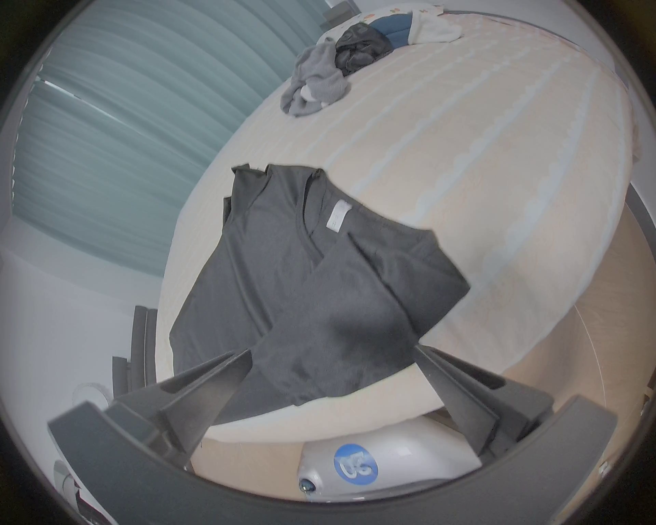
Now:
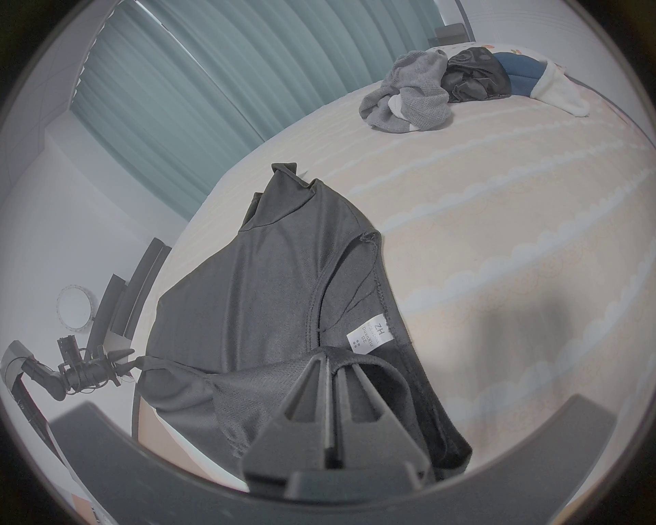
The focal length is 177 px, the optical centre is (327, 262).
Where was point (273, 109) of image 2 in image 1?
[202, 138]
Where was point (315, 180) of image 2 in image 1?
[268, 166]
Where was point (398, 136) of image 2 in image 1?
[316, 114]
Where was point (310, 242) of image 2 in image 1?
[281, 199]
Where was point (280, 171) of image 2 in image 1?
[239, 170]
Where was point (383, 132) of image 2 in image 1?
[304, 116]
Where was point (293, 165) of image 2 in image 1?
[246, 165]
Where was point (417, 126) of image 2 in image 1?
[326, 102]
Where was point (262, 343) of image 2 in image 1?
[275, 273]
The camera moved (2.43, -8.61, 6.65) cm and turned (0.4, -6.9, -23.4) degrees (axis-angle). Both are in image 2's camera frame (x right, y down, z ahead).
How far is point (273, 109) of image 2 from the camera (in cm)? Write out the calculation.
Match in image 1: (202, 138)
Lens distortion: too large to triangulate
Depth by eye ≈ 107.1 cm
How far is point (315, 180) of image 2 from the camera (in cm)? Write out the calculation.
Match in image 1: (268, 166)
Lens distortion: too large to triangulate
Depth by eye ≈ 24.6 cm
